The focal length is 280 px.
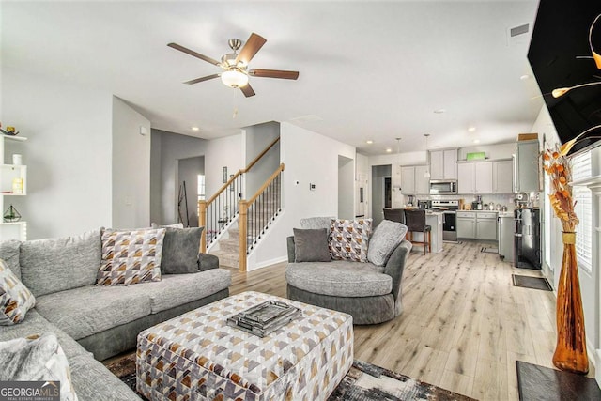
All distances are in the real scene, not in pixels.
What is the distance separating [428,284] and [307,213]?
2906 mm

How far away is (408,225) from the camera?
622 cm

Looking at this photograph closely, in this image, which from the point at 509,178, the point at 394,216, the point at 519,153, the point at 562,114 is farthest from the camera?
the point at 509,178

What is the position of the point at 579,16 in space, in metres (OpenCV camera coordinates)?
(1.37, -0.90, 1.39)

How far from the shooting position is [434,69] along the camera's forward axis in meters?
3.18

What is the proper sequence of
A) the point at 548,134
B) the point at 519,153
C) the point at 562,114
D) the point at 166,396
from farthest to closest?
the point at 519,153, the point at 548,134, the point at 562,114, the point at 166,396

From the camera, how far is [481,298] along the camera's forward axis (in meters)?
3.44

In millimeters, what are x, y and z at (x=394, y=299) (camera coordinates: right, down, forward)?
(902, 942, 2723)

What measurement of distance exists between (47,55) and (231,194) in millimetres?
4079

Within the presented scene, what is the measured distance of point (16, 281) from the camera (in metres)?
1.82

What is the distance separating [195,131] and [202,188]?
2.96 metres

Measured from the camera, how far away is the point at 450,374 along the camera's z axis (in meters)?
1.93

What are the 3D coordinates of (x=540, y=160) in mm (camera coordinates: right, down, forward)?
(3771, -635, 4477)

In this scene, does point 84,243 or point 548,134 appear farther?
point 548,134

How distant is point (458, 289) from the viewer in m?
3.74

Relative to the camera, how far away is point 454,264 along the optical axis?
205 inches

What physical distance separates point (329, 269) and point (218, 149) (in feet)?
17.3

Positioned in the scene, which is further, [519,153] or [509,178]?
[509,178]

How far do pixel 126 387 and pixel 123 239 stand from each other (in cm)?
176

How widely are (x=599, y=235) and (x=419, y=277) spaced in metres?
2.74

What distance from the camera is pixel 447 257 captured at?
5789 mm

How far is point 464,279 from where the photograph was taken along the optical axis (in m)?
4.23

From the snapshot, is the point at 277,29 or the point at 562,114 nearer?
the point at 562,114
